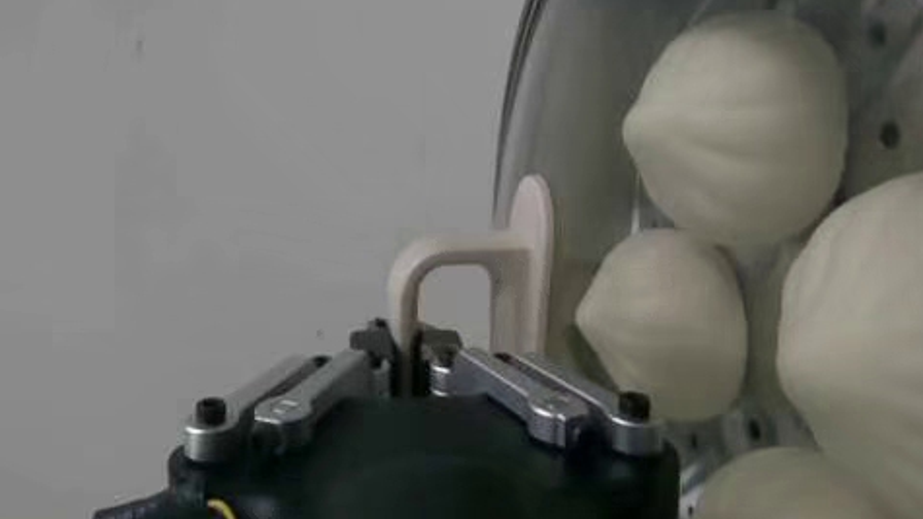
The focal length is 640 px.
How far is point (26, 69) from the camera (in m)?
0.49
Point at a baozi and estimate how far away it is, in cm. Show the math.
Position in the image: (737, 117)
Edge pixels: (734, 14), (734, 243)
Span in the image = 243 - 14 = 229 px
Physical span ≈ 7.4 cm
Depth = focal length * physical span / span in the image = 640 * 7.4 / 229 = 20.7 cm
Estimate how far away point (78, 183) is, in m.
0.50
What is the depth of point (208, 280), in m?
0.51
